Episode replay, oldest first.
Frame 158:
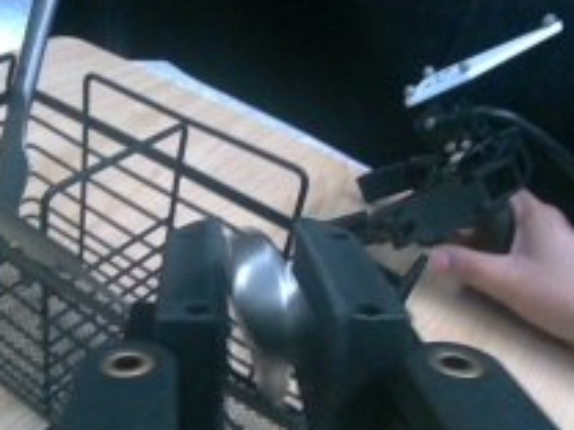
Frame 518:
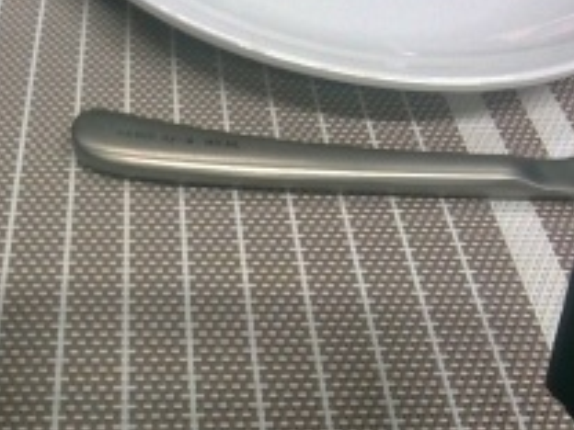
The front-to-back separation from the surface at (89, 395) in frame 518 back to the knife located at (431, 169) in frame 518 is 4.9 cm.
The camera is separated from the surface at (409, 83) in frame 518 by 15.1 cm.
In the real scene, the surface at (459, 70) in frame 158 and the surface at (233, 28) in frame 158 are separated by 122.4 cm, point to point.
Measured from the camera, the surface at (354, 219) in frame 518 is 14.6 cm away.
